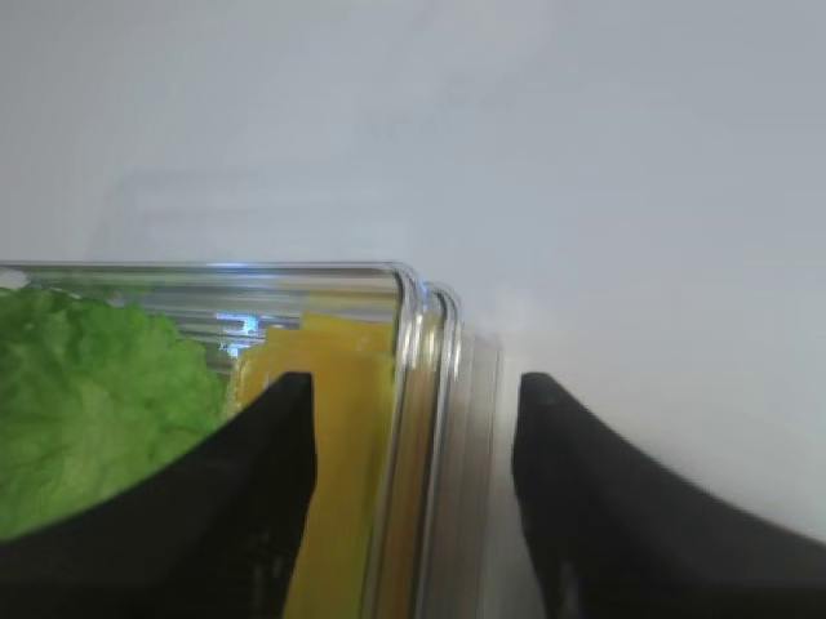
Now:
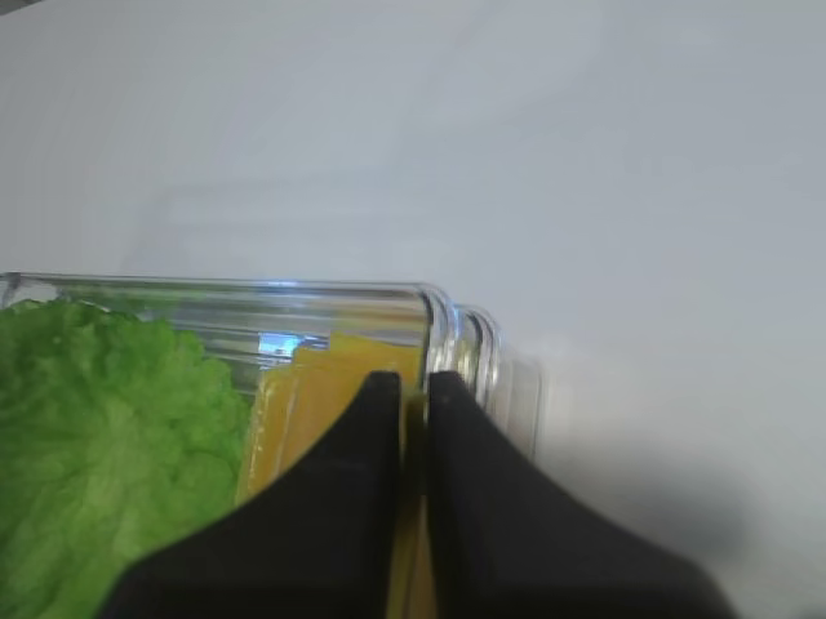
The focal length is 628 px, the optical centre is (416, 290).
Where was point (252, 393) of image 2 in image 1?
[227, 372]
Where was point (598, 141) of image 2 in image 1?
[548, 131]
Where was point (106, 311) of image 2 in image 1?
[77, 298]
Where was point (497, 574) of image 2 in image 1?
on the gripper
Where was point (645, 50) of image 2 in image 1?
[589, 48]
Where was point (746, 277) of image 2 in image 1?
[678, 253]
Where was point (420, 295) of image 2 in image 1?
[392, 273]
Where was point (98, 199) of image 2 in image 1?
[59, 189]
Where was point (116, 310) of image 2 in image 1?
[88, 296]
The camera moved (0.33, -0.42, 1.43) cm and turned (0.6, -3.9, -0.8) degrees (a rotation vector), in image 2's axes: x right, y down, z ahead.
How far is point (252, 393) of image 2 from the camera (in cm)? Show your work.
Match in image 1: (227, 372)
Lens distortion: small
Corrected for the turn = (227, 372) rotated by (-0.6, 3.9, 0.8) degrees = (271, 375)
Shift in x = 271 - 252 = 19 px
Pixels from centre = 271 - 416 = -145 px
Depth = (focal length * move right - pixels from centre * move ahead) / shift = (628 * 0.33 - (-145) * 1.43) / 19 = (207.24 - (-207.35)) / 19 = 414.59 / 19 = 21.8 cm
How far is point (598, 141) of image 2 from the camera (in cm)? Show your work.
Match in image 1: (548, 131)
Lens distortion: small
Corrected for the turn = (548, 131) rotated by (-0.6, 3.9, 0.8) degrees = (595, 138)
Shift in x = 595 - 598 = -3 px, too small to triangulate
Depth: about 20.0 cm
